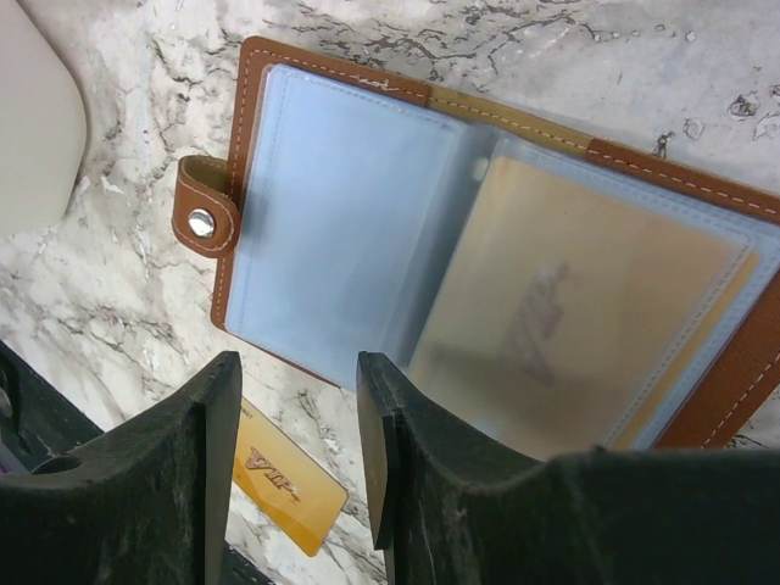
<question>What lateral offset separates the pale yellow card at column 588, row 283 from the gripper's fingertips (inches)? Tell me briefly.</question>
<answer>From here, 2.8 inches right.</answer>
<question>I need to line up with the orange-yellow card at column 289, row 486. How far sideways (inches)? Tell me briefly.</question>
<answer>Should be 0.4 inches left.</answer>
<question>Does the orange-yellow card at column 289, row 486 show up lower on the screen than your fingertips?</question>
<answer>Yes.</answer>
